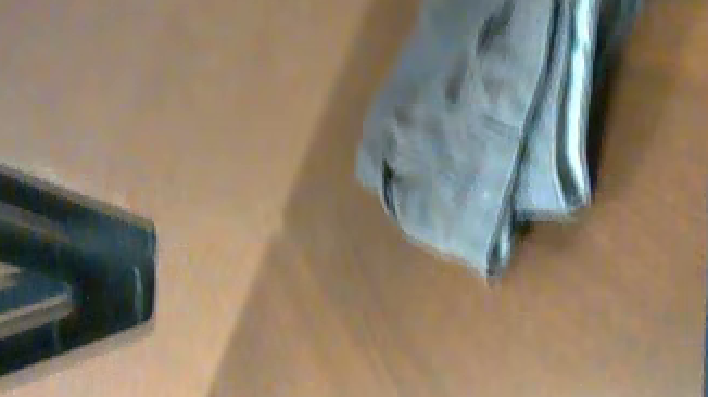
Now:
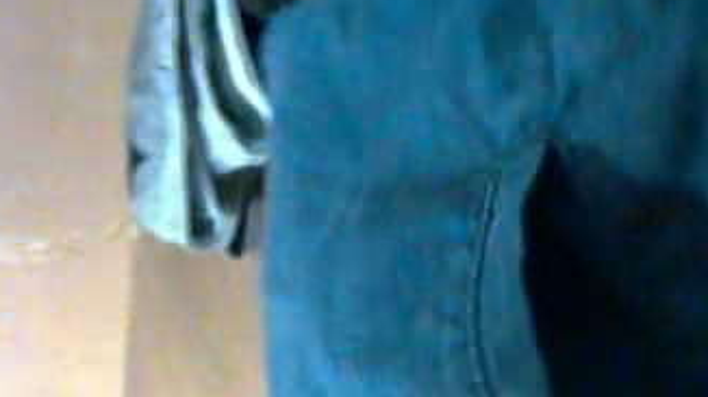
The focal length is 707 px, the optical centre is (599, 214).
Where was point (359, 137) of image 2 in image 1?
out of view
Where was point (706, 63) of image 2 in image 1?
out of view
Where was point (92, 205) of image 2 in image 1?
[249, 197]
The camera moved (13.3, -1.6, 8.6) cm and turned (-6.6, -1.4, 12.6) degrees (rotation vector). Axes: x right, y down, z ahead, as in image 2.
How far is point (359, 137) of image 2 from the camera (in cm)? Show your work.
Same point in image 1: out of view, so can't triangulate
Depth ≈ 14.8 cm
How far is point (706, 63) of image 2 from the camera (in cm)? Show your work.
Same point in image 1: out of view, so can't triangulate
Depth ≈ 10.3 cm
